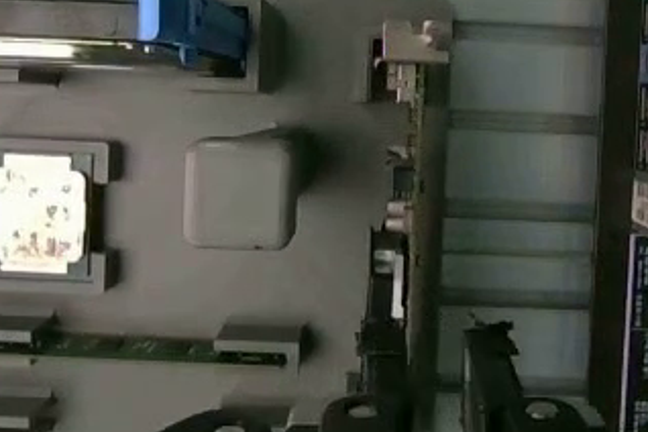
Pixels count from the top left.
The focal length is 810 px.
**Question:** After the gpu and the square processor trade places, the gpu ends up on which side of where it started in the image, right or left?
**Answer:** left

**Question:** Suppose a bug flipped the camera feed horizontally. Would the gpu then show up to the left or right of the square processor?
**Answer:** left

